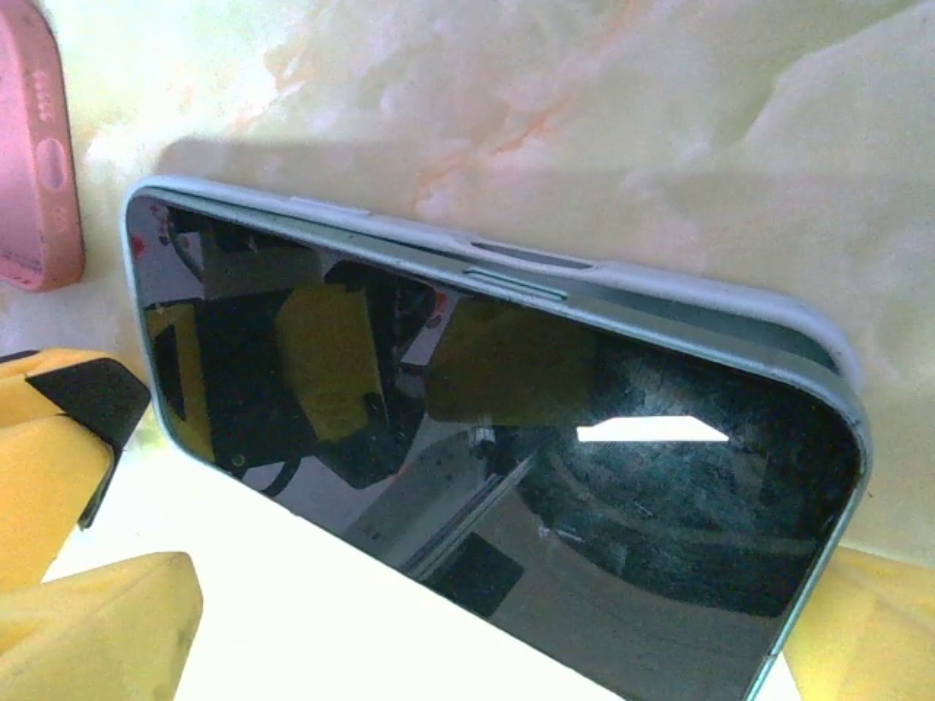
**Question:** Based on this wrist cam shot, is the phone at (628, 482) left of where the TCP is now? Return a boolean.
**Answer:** False

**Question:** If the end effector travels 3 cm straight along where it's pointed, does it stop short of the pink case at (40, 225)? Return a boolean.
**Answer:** True

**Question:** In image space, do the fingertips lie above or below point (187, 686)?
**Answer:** Above

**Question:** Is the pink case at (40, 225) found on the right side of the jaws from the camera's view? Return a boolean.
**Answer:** False

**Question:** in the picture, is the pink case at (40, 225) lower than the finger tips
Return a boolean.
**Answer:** False

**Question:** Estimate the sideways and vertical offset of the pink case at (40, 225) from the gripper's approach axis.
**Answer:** Left: 11.5 cm, up: 4.0 cm

